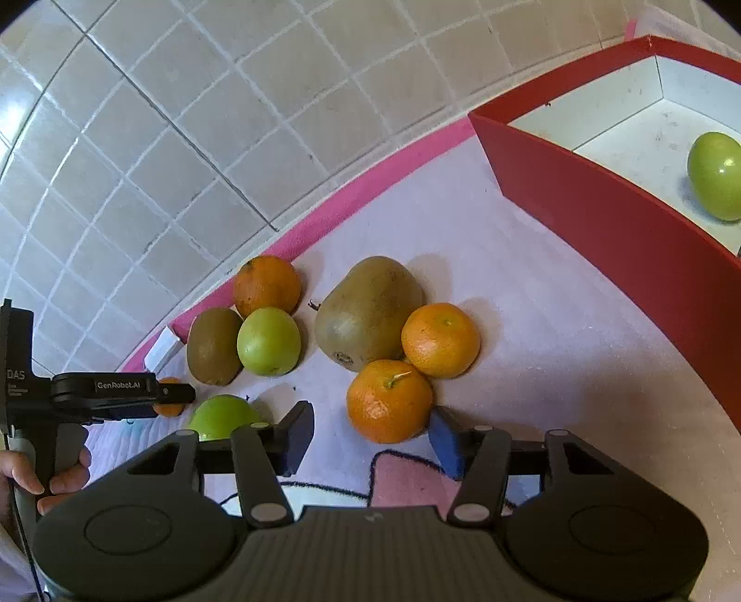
**Question:** To get to the orange seen at (389, 398) in this view, which way must the green apple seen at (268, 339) slide, left or right?
**Answer:** Right.

**Question:** The gripper's maximum opening is 8.6 centimeters. Is the orange seen at (389, 398) narrow enough to go between the fingers? Write 1 for yes and 0 for no.
**Answer:** 1

**Question:** Versus the green apple, is the orange seen at (389, 398) closer or farther in camera depth?
**Answer:** Closer.

**Question:** Imagine sliding the green fruit seen at (359, 322) to where the orange seen at (389, 398) is: how far left/right, up/down and forward/back does it go, by the camera's axes?
**Answer:** Right 1.4 centimeters, then down 3.4 centimeters, then back 2.0 centimeters.

